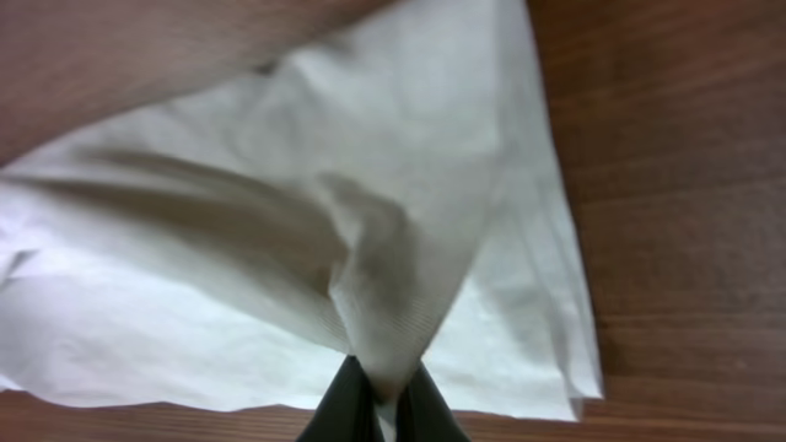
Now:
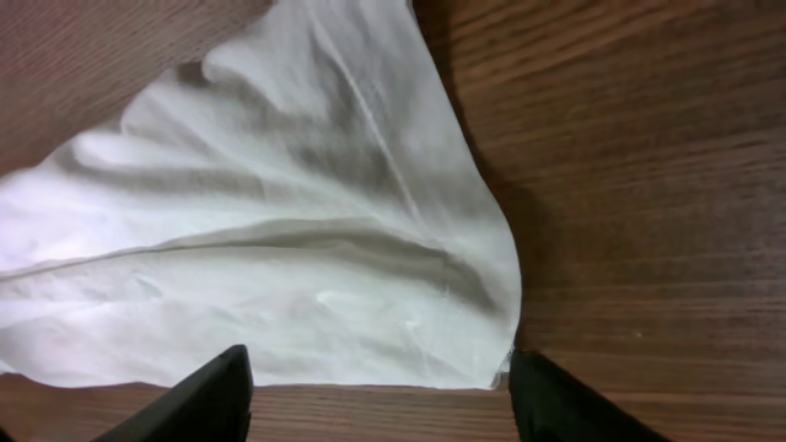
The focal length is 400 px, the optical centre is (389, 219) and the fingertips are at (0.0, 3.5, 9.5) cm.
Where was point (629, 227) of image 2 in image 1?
[745, 256]
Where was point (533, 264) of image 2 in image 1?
[633, 290]
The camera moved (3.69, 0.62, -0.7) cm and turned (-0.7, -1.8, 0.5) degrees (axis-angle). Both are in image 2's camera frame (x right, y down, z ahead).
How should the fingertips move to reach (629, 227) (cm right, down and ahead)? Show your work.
Same point in image 1: (745, 256)
Lens distortion: small
With the camera's turn undone = (745, 256) rotated by (0.7, 1.8, -0.5) degrees = (768, 249)
Shift in x = 768 − 629 = 139 px
Pixels from centre = 768 − 389 = 379 px
Depth = (focal length × move right − pixels from centre × move ahead) / shift = (400 × 3.69 − 379 × (-0.7)) / 139 = (1476 − (-265.3)) / 139 = 1741.3 / 139 = 12.5 cm
Right of the camera = (x − centre x) × depth / focal length = (629 − 389) × 12.5 / 400 = 7.5 cm
Down from the camera = (y − centre y) × depth / focal length = (227 − 219) × 12.5 / 400 = 0.2 cm
From the fingertips = (right, down, depth) − fingertips = (7.5, 0.2, 12.5) − (0.0, 3.5, 9.5) = (7.5, -3.3, 3.0) cm
Would closing now pinch that exact spot? no
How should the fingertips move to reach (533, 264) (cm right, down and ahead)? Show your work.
Same point in image 1: (633, 290)
Lens distortion: small
With the camera's turn undone = (633, 290) rotated by (0.7, 1.8, -0.5) degrees = (651, 284)
Shift in x = 651 − 533 = 118 px
Pixels from centre = 651 − 389 = 262 px
Depth = (focal length × move right − pixels from centre × move ahead) / shift = (400 × 3.69 − 262 × (-0.7)) / 118 = (1476 − (-183.4)) / 118 = 1659.4 / 118 = 14.1 cm
Right of the camera = (x − centre x) × depth / focal length = (533 − 389) × 14.1 / 400 = 5.1 cm
Down from the camera = (y − centre y) × depth / focal length = (264 − 219) × 14.1 / 400 = 1.6 cm
From the fingertips = (right, down, depth) − fingertips = (5.1, 1.6, 14.1) − (0.0, 3.5, 9.5) = (5.1, -1.9, 4.6) cm
Would closing now pinch that exact spot? no
